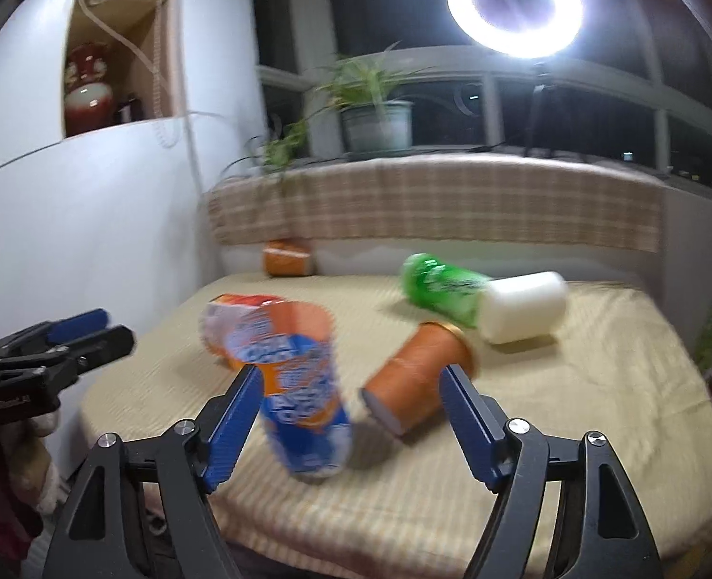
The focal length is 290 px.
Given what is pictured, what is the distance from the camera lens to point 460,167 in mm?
399

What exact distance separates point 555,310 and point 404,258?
0.927 feet

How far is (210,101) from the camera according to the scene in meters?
0.546

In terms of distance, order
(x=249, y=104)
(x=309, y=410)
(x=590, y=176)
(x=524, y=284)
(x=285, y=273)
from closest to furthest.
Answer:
(x=309, y=410)
(x=524, y=284)
(x=590, y=176)
(x=285, y=273)
(x=249, y=104)

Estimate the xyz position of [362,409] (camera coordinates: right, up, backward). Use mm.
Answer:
(6, -110, -253)

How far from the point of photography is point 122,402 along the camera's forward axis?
0.266 metres

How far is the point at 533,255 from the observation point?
418 millimetres

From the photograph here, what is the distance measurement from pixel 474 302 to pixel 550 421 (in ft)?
0.529

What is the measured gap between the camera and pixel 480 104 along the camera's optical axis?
2.984 feet

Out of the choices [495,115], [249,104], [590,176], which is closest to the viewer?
[590,176]

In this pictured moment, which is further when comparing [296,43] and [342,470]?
[296,43]

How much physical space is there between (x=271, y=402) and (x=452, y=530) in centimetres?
14.7

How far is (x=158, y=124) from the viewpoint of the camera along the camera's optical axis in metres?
0.436

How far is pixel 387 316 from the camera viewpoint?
38.9cm

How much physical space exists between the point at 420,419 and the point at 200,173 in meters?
0.660

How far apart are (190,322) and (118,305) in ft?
0.545

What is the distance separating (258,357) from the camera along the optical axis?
17.7cm

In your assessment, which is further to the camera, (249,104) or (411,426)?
(249,104)

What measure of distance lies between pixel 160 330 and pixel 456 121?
1.195 meters

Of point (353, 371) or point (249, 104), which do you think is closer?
point (353, 371)

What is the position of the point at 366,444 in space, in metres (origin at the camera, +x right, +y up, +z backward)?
(0.009, -0.127, -0.216)

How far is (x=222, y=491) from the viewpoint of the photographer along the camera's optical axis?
0.176 m

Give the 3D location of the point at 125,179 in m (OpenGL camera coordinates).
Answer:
(-0.435, 0.208, -0.396)
